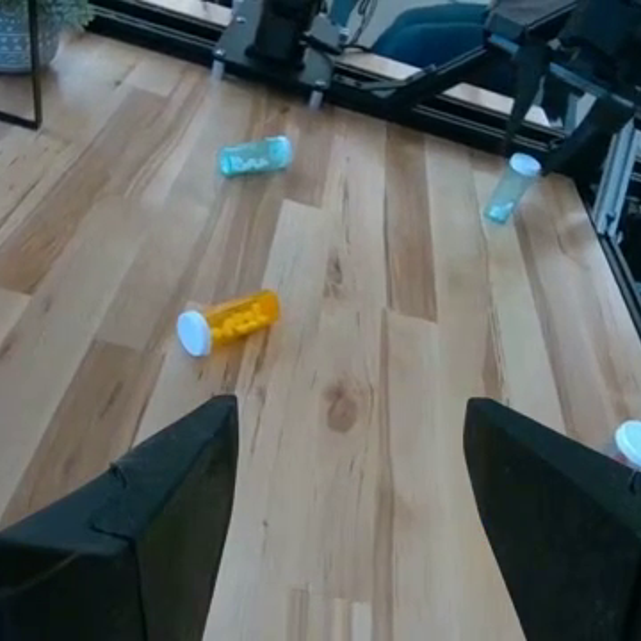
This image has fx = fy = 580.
Would moving the orange bottle at (212, 326) rightward in the camera view bring it horizontally closer to the white cap at (640, 442)?
Yes.

In image pixels, stepping by dx = x of the white cap at (640, 442) minus x of the orange bottle at (212, 326) moves you which way, left or right?
Right.

Which of the light blue bottle at (257, 157) or the orange bottle at (212, 326) leaves more empty space between itself and the top of the image?
The orange bottle.

Using top-left origin pixel coordinates, which of the light blue bottle at (257, 157) or the orange bottle at (212, 326) has the maximum vertical coordinate?
The orange bottle.

